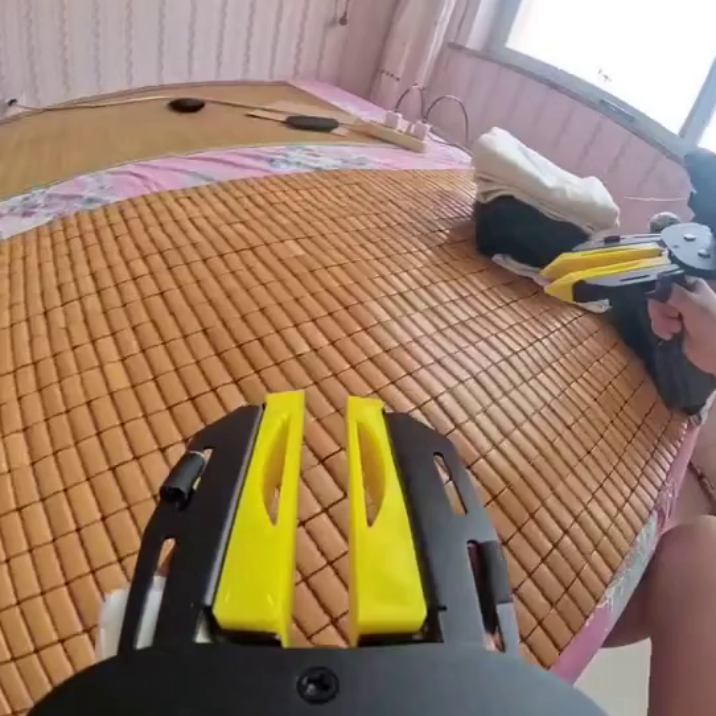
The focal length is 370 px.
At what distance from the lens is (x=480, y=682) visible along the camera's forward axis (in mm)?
42

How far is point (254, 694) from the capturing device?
0.038m

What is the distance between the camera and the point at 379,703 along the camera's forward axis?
39 mm

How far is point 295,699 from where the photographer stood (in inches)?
1.52
